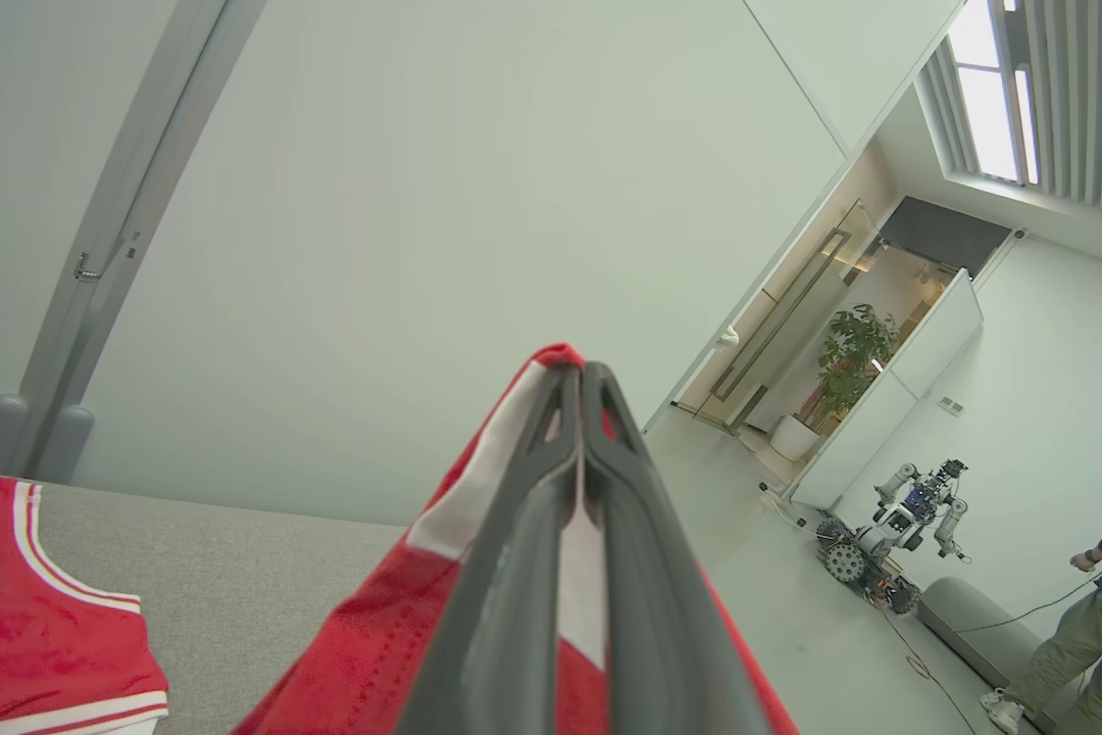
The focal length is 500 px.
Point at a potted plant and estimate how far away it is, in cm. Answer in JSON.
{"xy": [859, 338], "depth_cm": 403.6}
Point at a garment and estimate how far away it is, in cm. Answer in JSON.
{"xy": [29, 651], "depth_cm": 26.8}
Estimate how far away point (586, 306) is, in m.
0.868
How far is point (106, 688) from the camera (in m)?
0.276
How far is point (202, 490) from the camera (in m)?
0.727
